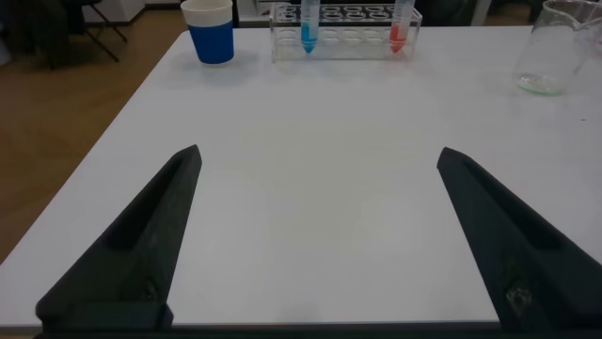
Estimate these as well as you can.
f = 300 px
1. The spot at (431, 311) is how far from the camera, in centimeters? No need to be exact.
22
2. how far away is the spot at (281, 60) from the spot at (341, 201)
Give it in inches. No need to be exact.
12
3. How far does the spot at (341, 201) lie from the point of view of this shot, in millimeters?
292
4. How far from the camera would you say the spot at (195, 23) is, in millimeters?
446
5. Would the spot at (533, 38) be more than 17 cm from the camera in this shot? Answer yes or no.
yes
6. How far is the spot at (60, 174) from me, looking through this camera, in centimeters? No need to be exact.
134
